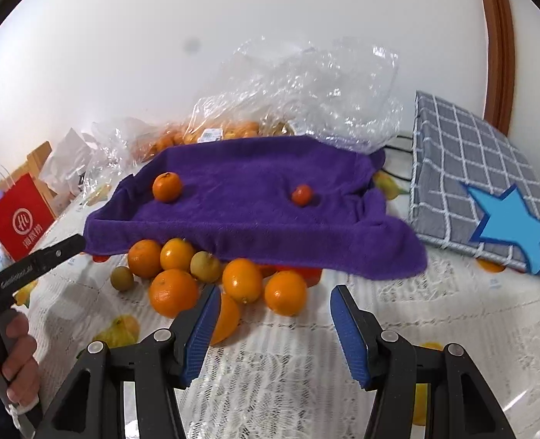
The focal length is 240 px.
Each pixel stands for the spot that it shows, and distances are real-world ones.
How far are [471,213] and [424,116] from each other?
0.183m

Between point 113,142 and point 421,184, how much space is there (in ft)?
1.640

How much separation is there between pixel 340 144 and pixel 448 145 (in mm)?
168

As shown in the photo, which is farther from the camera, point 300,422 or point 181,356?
point 300,422

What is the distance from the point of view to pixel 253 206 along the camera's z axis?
27.0 centimetres

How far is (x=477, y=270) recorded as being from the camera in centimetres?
15.6

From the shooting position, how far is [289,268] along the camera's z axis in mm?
201

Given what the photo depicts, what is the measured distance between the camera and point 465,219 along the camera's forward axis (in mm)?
182

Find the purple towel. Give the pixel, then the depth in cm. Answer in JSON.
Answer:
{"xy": [256, 205], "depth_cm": 27.0}

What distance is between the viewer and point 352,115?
0.323 meters

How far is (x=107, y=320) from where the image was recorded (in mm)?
172

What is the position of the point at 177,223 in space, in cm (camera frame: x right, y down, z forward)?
(-8.7, 0.3, 21.1)

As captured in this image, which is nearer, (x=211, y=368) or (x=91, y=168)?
(x=211, y=368)

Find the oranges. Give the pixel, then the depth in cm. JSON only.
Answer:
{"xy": [242, 280], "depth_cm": 16.8}

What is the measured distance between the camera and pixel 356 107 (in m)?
0.314

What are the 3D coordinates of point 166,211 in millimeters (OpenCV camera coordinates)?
(-134, -11, 287)

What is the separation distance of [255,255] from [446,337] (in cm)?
17.4

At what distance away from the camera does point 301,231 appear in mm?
185

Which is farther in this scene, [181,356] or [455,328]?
[455,328]
